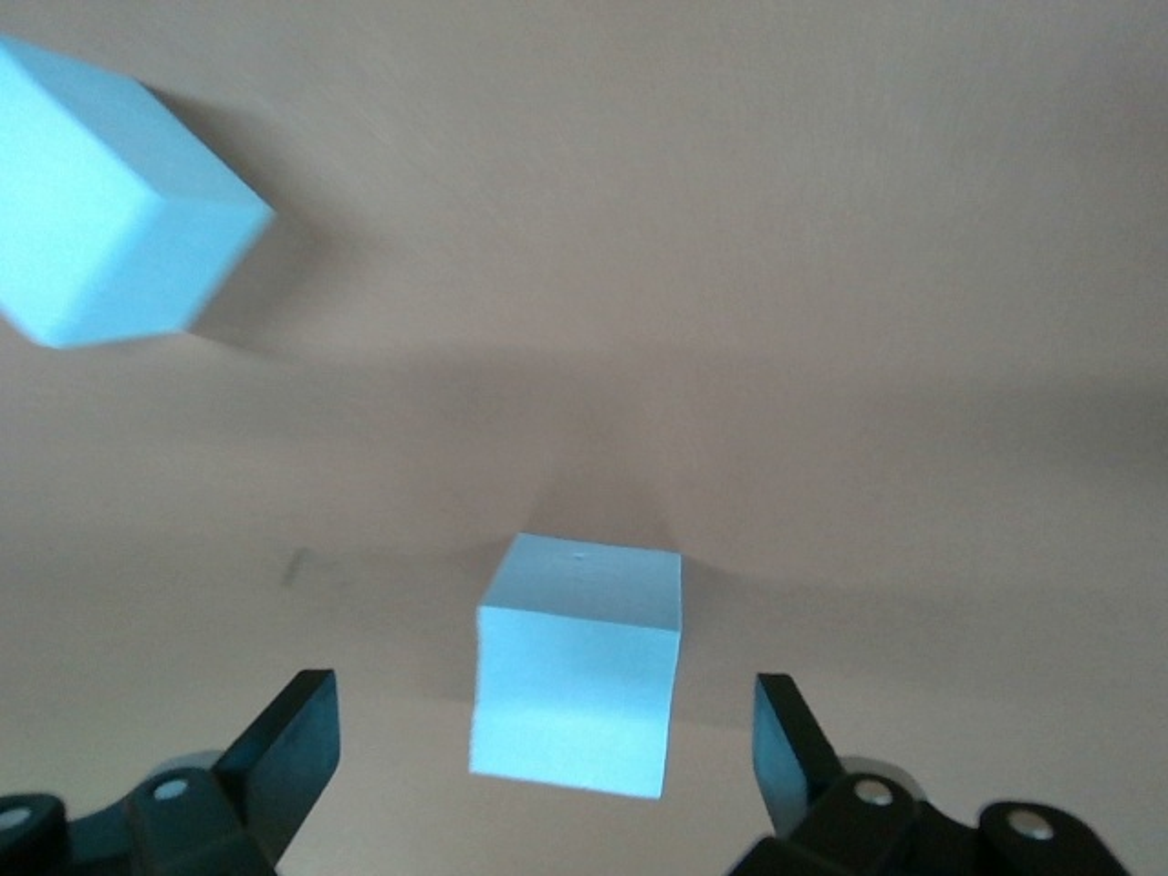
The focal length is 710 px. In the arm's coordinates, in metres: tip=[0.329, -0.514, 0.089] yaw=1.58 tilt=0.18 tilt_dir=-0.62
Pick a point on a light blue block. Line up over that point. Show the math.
Light blue block: pixel (577, 659)
Going straight down, the gripper lands at: (566, 637)
Offset right in the image ≈ 0.003 m
Offset up in the image ≈ -0.007 m
Image right, in the arm's axes = (cos(yaw), sin(yaw)) = (cos(1.58), sin(1.58)) = (-0.009, 1.000)
Image up, in the arm's axes = (-sin(yaw), cos(yaw)) = (-1.000, -0.009)
Move = offset right × image right + offset up × image up = 0.003 × (-0.009, 1.000) + (-0.007) × (-1.000, -0.009) = (0.007, 0.003) m
Goal = tip + move = (0.329, -0.514) + (0.007, 0.003) = (0.336, -0.511) m
Length of the move = √(0.007² + 0.003²) = 0.008 m
Already lined up (within 0.02 m)? 0.008 < 0.02, so yes
